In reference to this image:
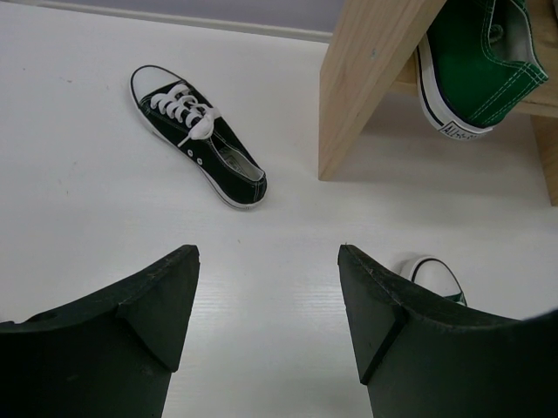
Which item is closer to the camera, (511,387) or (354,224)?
(511,387)

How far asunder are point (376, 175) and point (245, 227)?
0.695 feet

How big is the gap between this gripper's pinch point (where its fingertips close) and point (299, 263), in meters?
0.31

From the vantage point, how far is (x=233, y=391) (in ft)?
1.28

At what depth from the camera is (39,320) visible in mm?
72

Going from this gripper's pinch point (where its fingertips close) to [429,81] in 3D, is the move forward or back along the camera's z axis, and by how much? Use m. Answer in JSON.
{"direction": "forward", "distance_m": 0.129}

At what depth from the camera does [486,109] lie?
250 mm

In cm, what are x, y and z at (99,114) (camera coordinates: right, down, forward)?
(-25.6, -14.0, 47.8)

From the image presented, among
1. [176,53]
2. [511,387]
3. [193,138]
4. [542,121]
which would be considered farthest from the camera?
[542,121]

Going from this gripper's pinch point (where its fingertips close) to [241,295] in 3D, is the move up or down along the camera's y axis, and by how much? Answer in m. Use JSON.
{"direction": "down", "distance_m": 0.086}

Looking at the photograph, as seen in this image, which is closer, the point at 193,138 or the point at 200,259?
the point at 193,138

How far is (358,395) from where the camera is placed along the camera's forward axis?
40.7cm

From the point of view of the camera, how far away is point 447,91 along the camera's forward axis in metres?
0.26

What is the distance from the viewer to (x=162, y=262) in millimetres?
119

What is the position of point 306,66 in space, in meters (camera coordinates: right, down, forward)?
(0.041, -0.243, 0.559)

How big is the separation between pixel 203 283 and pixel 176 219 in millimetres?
91

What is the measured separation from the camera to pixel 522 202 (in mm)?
534

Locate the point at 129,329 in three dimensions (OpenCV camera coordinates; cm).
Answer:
(-3.7, 2.8, 8.3)

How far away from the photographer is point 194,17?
56.1cm

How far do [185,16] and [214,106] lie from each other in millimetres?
183

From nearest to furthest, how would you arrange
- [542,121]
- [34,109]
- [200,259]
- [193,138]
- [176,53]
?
[193,138], [200,259], [34,109], [176,53], [542,121]

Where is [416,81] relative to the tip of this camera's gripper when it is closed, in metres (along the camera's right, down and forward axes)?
(0.125, -0.134, 0.151)

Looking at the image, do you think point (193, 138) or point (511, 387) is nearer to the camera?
point (511, 387)

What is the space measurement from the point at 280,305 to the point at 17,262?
1.042ft

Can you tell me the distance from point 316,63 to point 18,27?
45.4 centimetres

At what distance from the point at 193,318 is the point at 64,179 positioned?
0.814ft

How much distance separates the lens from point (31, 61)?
1.608 feet
